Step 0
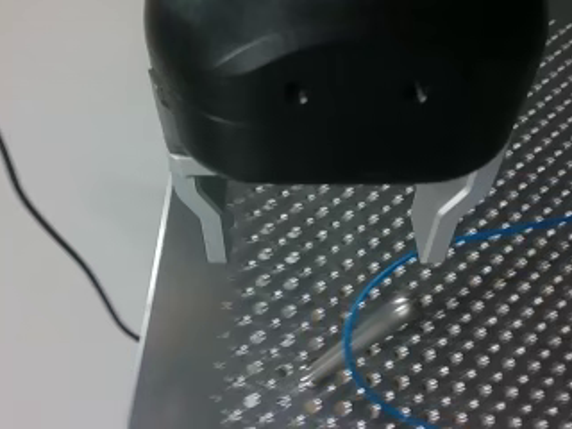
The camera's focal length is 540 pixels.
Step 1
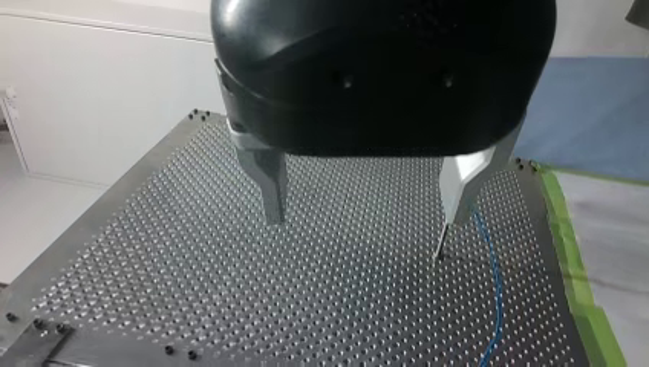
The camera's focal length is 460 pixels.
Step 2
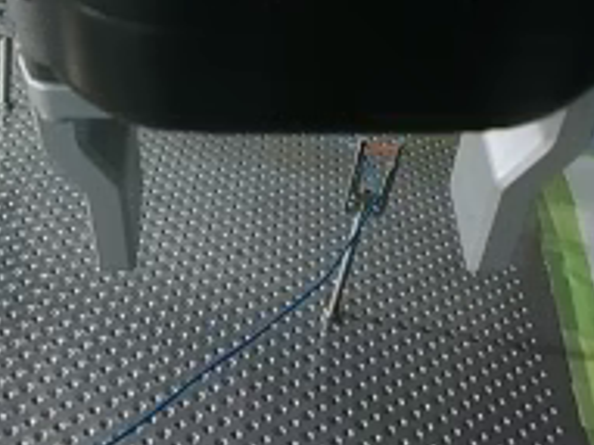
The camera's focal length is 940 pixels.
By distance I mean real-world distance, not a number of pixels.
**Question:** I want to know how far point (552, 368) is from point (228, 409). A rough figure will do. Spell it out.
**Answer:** Two hundred seventy-nine millimetres.

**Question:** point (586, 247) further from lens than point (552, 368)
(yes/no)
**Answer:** Yes.

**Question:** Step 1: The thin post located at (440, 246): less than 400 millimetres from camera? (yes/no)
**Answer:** No.

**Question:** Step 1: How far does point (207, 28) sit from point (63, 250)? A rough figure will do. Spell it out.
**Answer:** One thousand one hundred two millimetres.

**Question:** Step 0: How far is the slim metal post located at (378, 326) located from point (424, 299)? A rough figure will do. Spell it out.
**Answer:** One hundred seventy millimetres.

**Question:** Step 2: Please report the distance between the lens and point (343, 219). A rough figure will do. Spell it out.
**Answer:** Nine hundred two millimetres.

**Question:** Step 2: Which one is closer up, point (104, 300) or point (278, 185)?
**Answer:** Point (104, 300).

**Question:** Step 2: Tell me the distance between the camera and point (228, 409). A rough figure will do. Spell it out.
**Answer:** Six hundred seventy-four millimetres.

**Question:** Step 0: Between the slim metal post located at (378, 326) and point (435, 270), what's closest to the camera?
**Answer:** The slim metal post located at (378, 326).

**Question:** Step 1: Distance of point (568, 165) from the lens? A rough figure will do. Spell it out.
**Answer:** One thousand one hundred thirty-three millimetres.

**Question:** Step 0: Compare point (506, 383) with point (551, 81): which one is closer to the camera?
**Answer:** Point (506, 383).

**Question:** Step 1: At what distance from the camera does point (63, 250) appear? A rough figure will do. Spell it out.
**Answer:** Seven hundred three millimetres.

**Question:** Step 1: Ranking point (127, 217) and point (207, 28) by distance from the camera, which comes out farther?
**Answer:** Point (207, 28).

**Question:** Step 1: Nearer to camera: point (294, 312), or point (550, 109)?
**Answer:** Point (294, 312).

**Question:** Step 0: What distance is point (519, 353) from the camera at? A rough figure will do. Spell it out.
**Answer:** Three hundred ninety-five millimetres.

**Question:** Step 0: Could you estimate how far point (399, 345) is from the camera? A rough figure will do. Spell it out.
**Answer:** Three hundred seventy-four millimetres.

